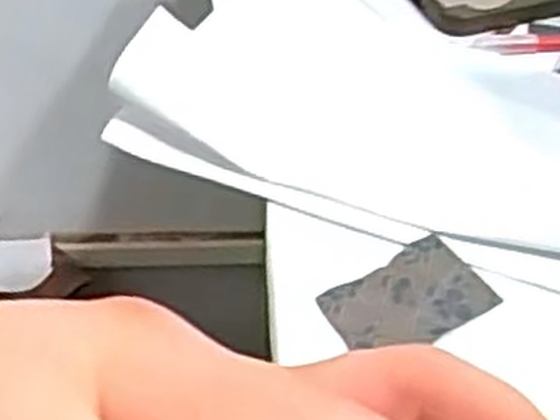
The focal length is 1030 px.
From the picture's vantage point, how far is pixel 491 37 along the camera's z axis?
1.932ft

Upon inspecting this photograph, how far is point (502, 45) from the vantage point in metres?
0.581

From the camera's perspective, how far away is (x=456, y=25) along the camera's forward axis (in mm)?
599

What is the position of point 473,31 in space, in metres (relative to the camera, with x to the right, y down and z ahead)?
(0.112, -0.104, 0.595)

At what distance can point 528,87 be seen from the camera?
53.7 centimetres

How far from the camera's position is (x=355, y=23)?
629 millimetres

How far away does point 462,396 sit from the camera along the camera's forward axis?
15.5 centimetres

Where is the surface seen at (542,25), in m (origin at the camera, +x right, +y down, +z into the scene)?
(0.153, -0.108, 0.599)

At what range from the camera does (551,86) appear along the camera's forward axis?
0.537 metres

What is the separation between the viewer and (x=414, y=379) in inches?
6.30

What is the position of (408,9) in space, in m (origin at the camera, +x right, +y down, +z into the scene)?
(0.078, -0.121, 0.620)

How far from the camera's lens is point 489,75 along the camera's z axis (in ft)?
1.805
